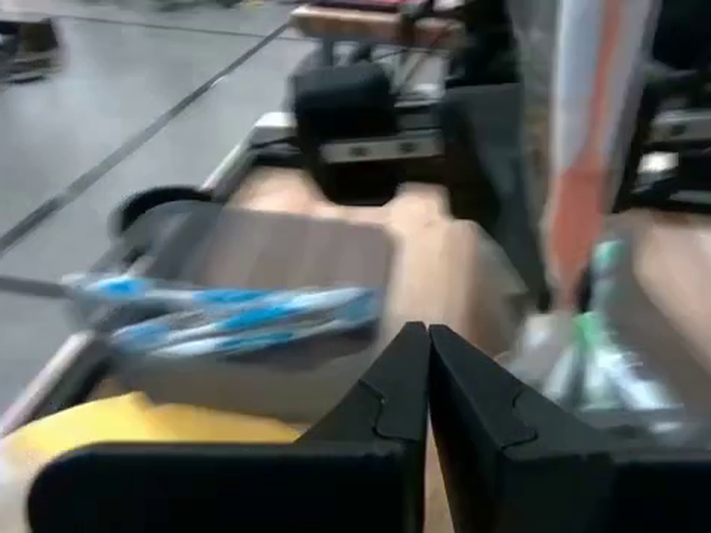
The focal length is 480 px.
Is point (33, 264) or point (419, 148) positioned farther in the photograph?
point (33, 264)

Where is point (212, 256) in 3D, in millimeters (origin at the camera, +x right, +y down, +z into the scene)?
(-127, -8, 439)

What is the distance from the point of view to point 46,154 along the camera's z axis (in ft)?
8.51

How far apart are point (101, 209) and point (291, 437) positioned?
7.159ft

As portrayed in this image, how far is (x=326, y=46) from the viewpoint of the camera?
1.54 m

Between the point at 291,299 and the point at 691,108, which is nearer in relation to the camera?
the point at 691,108

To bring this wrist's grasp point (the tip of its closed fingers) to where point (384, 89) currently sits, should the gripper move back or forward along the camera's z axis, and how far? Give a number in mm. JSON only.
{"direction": "forward", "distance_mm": 76}

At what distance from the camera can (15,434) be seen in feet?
0.87

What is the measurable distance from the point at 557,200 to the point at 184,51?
455.5cm

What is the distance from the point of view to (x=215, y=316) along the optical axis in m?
0.35

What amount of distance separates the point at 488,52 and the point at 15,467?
0.26 metres

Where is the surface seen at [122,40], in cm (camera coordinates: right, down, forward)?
(-198.3, -192.5, 420.4)

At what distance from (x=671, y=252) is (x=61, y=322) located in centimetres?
173.7

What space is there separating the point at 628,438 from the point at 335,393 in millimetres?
174

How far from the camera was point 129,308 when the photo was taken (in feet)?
1.05

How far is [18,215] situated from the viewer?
212.6 cm

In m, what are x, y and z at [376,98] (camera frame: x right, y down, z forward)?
(0.009, -0.065, 0.185)

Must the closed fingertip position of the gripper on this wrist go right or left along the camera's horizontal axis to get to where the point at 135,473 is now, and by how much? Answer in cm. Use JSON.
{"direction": "left", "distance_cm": 3.3}

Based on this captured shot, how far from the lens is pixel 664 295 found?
44.6 centimetres

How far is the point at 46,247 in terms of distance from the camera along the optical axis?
6.402 ft

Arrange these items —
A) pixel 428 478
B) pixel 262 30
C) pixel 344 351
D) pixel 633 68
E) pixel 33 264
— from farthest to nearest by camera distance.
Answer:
pixel 262 30, pixel 33 264, pixel 344 351, pixel 428 478, pixel 633 68

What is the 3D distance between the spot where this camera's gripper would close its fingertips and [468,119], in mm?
94

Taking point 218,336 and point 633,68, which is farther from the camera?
point 218,336

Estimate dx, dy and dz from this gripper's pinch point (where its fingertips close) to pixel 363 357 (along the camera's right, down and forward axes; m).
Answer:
(-0.010, 0.051, 0.266)

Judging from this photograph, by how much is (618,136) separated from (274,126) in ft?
2.09

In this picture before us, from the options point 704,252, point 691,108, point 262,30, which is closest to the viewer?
point 691,108

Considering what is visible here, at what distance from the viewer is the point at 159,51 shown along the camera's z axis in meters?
4.03
